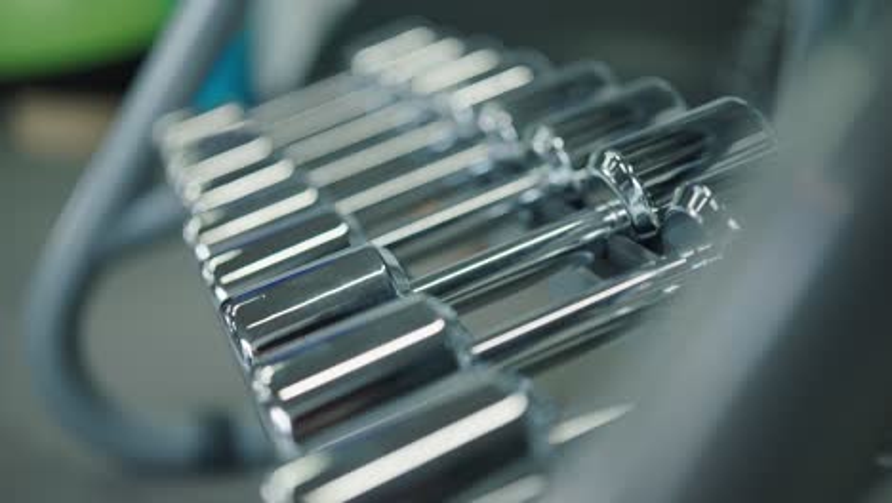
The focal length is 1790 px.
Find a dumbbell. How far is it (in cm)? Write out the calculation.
Position in the image: (473, 279)
Edges: (233, 340), (767, 130)
Apparent size = √((767 - 233)² + (340 - 130)²) = 574 px
Physical size ≈ 25.0 cm
Distance = focal length · physical size / apparent size = 1790 · 25.0 / 574 = 78.0 cm
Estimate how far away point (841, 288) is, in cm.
56.0
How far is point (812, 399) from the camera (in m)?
0.562
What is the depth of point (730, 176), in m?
0.760
